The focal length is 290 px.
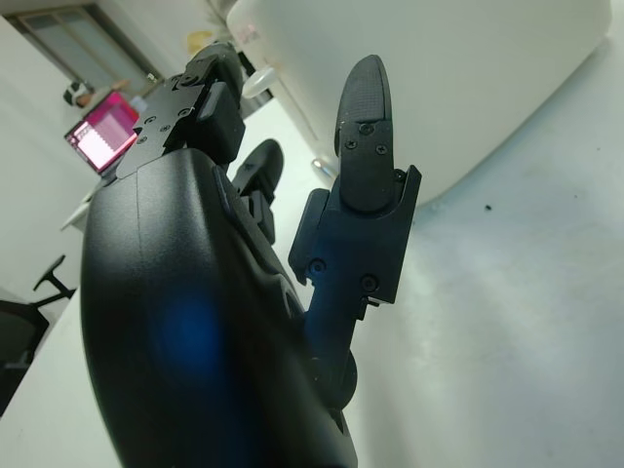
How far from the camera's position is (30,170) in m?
2.130

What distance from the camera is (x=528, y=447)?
0.327 ft

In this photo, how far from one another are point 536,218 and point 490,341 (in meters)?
0.070

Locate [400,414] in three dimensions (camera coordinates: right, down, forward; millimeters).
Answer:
(44, 86, 131)

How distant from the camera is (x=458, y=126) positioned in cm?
17.1

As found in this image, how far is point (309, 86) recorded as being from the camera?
157 millimetres

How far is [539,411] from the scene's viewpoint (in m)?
0.104

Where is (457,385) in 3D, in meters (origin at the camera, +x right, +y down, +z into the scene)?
(0.067, 0.069, 0.125)

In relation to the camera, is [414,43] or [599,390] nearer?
[599,390]

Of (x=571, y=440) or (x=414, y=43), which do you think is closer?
(x=571, y=440)

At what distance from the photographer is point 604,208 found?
0.132 m

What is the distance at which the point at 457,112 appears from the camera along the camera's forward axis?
16.7cm

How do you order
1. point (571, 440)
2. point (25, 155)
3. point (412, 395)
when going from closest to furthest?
point (571, 440)
point (412, 395)
point (25, 155)

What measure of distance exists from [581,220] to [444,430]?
11.5cm

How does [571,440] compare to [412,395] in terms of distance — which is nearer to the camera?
[571,440]

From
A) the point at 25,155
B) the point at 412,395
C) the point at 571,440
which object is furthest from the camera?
the point at 25,155

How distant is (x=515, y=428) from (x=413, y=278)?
80mm

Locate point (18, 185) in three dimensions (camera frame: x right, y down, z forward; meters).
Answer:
(-2.062, -0.289, 2.046)

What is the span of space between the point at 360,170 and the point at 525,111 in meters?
0.169

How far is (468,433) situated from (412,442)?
0.023 metres

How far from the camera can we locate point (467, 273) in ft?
0.502

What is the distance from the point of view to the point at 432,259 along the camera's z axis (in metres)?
0.170

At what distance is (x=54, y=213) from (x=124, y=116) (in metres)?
1.270
